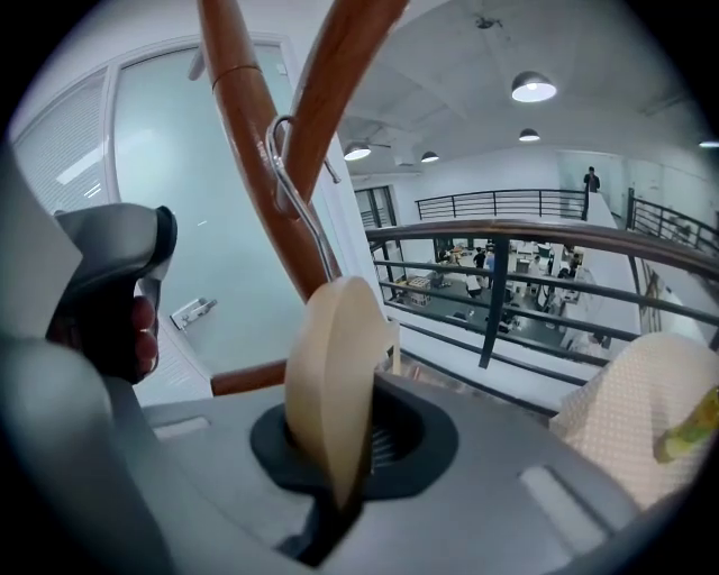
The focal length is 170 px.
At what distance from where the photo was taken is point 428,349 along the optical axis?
1.294 m

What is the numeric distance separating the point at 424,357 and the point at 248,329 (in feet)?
4.068

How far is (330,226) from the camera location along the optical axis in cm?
99.4

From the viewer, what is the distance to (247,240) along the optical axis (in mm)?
733

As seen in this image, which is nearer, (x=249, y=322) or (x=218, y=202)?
(x=218, y=202)

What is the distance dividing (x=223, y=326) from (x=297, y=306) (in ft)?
1.364

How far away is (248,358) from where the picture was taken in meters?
0.776

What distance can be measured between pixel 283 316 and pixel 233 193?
0.695 m

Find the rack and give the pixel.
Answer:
[240, 122]

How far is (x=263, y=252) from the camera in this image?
0.796m

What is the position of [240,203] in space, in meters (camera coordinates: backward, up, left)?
(-0.678, 0.399, 0.581)

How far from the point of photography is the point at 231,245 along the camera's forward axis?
68.3cm

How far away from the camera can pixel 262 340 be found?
0.828 m

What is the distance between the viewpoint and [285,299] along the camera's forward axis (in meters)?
0.913

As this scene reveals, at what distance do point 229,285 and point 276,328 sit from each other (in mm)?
345

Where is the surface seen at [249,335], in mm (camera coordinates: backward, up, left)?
(-780, -260, 579)
